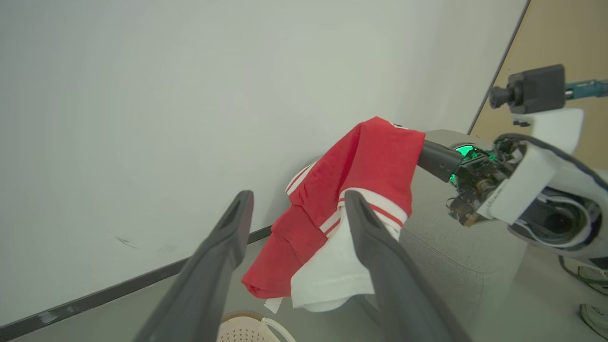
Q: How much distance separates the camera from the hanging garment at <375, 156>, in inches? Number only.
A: 7.8
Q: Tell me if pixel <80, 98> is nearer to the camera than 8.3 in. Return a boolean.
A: False
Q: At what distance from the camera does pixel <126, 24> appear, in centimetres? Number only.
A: 36.3
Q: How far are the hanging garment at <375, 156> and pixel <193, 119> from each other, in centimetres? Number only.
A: 42.9
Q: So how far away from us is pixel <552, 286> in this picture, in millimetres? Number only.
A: 790
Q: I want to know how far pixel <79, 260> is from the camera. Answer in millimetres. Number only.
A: 479
